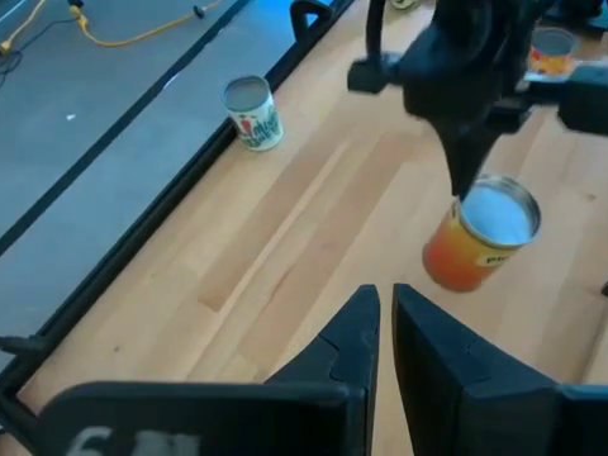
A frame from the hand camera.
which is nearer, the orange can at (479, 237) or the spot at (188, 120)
the orange can at (479, 237)

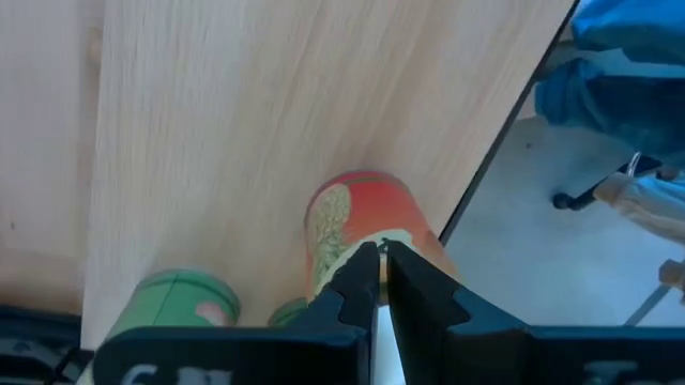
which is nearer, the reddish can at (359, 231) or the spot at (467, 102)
the reddish can at (359, 231)

